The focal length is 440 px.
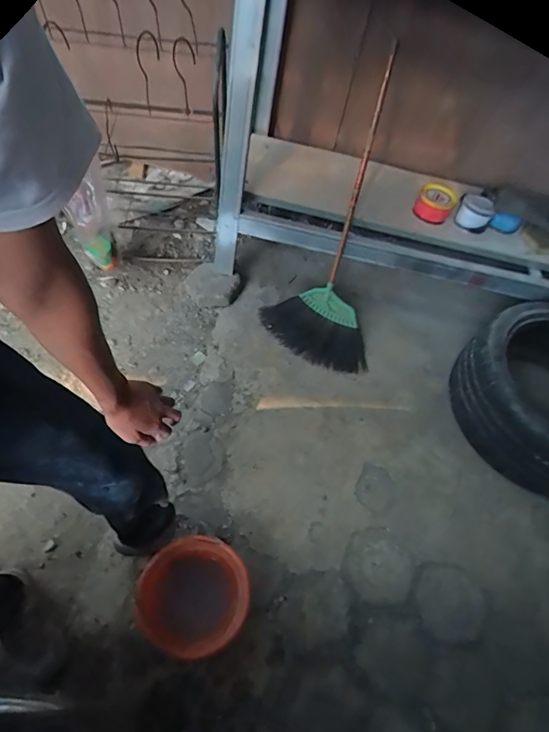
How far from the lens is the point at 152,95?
1.179m

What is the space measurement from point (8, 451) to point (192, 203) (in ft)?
4.856

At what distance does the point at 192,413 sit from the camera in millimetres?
1399

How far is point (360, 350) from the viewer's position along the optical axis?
1.524 m

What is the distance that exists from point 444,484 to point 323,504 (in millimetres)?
404

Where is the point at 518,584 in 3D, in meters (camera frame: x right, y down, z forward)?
(0.655, 0.587, 1.171)

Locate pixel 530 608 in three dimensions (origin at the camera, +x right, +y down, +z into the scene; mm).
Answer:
(674, 637, 1146)

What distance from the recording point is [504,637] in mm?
1154

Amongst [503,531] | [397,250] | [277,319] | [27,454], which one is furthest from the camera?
[277,319]

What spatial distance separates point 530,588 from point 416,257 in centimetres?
99.3

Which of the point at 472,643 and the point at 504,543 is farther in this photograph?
the point at 504,543

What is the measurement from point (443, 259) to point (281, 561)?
3.407 ft

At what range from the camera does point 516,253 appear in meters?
1.381

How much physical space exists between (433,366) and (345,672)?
927 mm

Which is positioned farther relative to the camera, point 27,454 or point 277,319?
point 277,319

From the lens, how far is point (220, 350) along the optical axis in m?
1.512

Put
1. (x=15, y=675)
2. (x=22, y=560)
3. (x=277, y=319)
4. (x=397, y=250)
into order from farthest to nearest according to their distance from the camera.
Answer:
(x=277, y=319) > (x=397, y=250) > (x=22, y=560) > (x=15, y=675)

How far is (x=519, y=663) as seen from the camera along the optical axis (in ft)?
3.731

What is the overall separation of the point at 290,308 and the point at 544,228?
879mm

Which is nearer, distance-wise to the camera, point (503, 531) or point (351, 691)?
point (351, 691)

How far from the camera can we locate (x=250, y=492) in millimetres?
1247

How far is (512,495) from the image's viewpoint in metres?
1.311

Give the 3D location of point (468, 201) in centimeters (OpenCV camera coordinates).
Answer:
(60.6, -51.4, 136.1)
